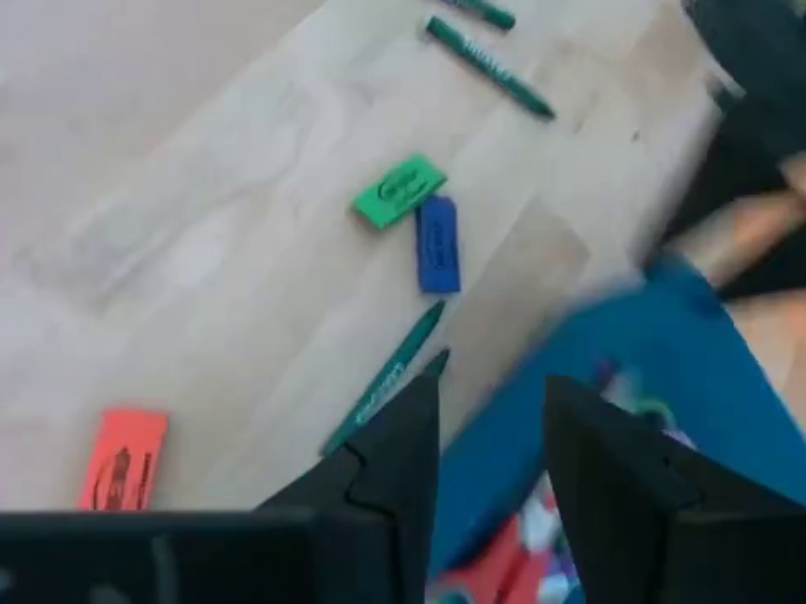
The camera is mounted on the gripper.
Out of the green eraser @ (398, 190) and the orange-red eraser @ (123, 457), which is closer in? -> orange-red eraser
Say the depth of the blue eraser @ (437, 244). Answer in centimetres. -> 26
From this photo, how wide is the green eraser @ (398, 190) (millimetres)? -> 21
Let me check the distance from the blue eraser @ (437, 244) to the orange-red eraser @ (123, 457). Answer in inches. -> 6
